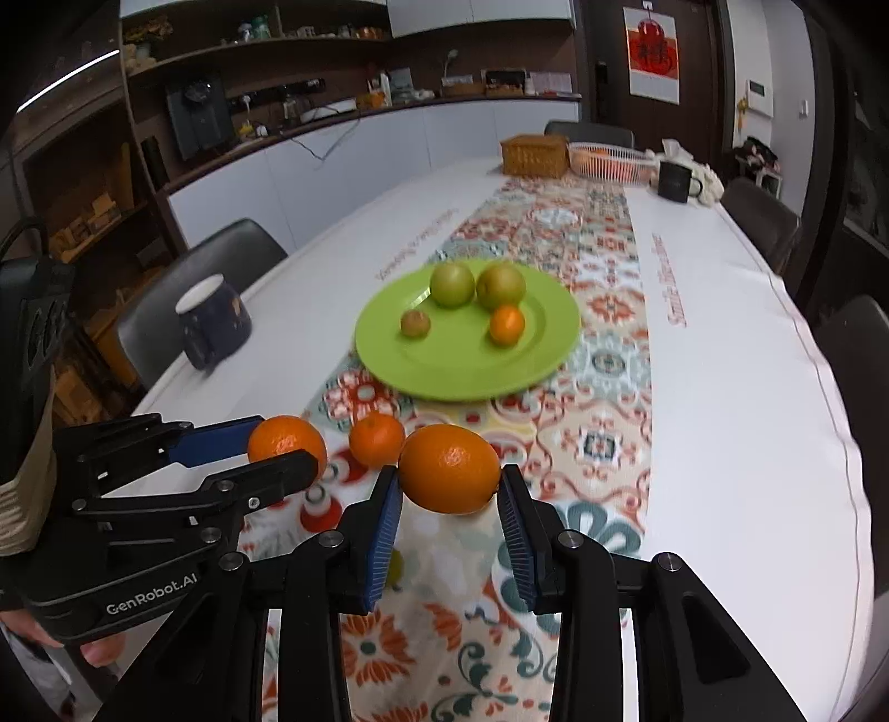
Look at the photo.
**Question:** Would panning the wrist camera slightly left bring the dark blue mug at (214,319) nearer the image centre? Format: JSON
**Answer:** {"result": "yes"}

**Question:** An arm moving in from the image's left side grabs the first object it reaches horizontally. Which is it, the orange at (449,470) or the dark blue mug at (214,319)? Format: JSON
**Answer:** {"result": "the dark blue mug"}

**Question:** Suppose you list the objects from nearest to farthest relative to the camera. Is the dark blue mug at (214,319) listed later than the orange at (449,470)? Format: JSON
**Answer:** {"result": "yes"}

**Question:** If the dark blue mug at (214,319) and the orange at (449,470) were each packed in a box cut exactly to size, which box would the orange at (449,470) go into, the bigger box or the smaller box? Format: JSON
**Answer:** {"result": "the smaller box"}

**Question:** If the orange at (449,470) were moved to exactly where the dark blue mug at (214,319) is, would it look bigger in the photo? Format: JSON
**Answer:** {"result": "no"}

